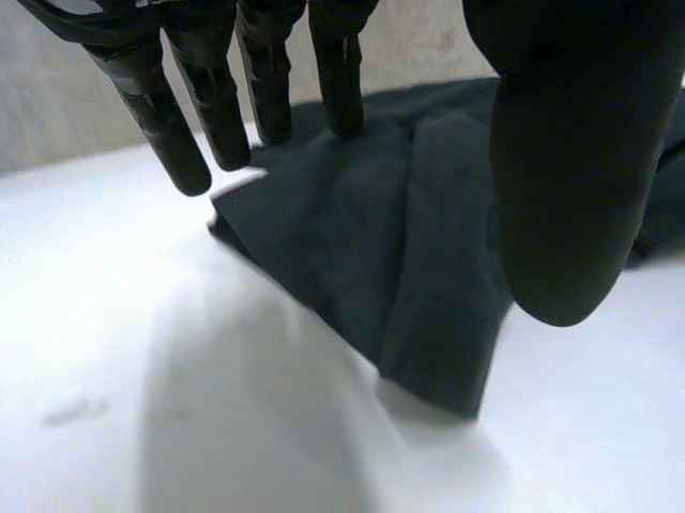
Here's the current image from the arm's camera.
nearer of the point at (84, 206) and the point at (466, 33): point at (84, 206)
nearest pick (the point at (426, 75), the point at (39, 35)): point at (39, 35)
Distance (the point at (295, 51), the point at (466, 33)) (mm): 306
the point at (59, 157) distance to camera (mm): 629
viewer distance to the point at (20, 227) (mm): 463
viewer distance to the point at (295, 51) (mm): 664
